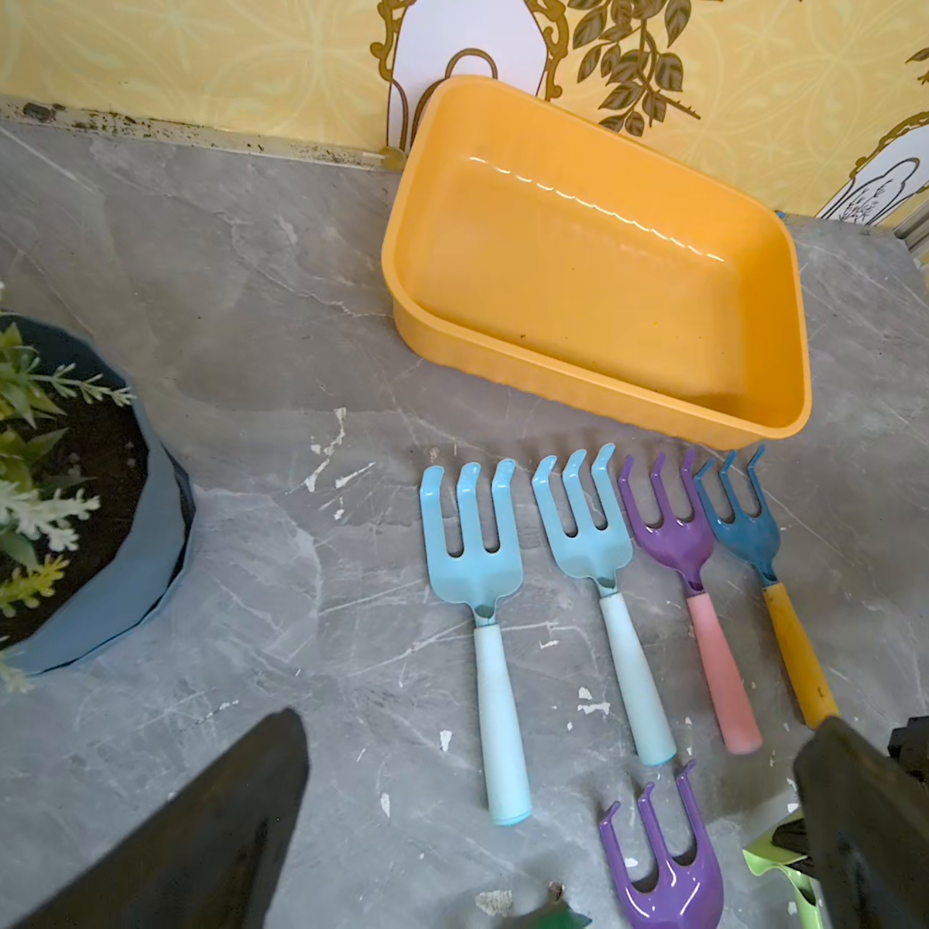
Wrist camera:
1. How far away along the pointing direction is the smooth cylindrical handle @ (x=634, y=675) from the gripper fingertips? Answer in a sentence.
Along where the gripper points, the separation between its tips and the smooth cylindrical handle @ (x=634, y=675) is 7.3 in.
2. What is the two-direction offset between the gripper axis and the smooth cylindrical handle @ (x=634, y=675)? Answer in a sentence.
The sideways and vertical offset from the gripper's axis to the smooth cylindrical handle @ (x=634, y=675) is 2.4 in to the right and 7.7 in down.
